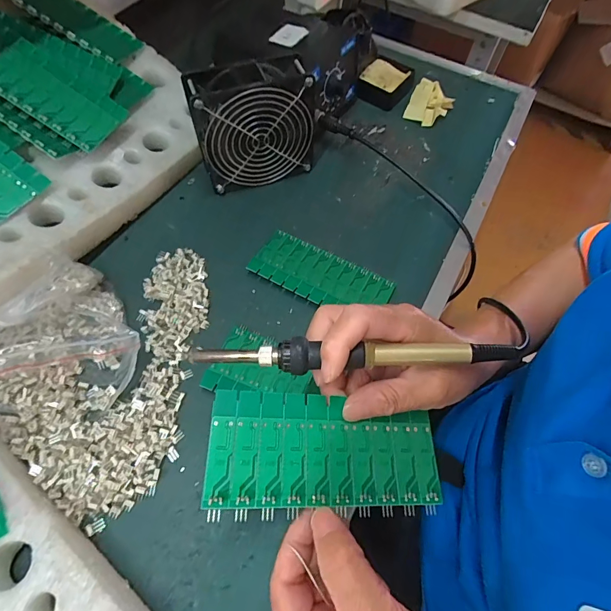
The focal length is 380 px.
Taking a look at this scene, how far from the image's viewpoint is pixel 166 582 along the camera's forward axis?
27.5 centimetres

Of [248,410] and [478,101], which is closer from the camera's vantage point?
[248,410]

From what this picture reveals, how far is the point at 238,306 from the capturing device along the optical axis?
37.8cm

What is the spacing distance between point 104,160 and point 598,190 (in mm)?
2017

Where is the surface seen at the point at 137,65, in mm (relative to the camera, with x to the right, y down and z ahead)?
(-196, -281, 455)

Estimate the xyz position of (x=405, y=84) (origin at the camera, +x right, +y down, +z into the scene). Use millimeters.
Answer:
(140, -307, 521)

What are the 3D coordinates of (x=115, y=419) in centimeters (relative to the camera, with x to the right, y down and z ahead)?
(-15.3, 9.2, 31.9)

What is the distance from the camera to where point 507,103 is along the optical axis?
0.540 m

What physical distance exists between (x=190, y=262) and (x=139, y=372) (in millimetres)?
118

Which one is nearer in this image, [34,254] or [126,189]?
[34,254]

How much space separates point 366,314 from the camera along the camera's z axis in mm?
220

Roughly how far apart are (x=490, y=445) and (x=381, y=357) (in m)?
0.172

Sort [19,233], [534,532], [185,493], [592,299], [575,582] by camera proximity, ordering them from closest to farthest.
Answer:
[575,582], [534,532], [592,299], [185,493], [19,233]

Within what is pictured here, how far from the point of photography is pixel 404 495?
0.227m

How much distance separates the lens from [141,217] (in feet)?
1.387

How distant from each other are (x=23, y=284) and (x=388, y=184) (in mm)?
381

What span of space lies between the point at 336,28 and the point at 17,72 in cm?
34.8

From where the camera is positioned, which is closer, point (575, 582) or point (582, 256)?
point (575, 582)

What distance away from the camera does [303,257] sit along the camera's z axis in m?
0.397

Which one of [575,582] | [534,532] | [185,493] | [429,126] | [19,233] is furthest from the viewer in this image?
[429,126]

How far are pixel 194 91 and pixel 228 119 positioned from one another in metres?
0.037

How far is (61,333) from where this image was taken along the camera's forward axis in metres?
0.356

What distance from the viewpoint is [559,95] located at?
1.581 meters
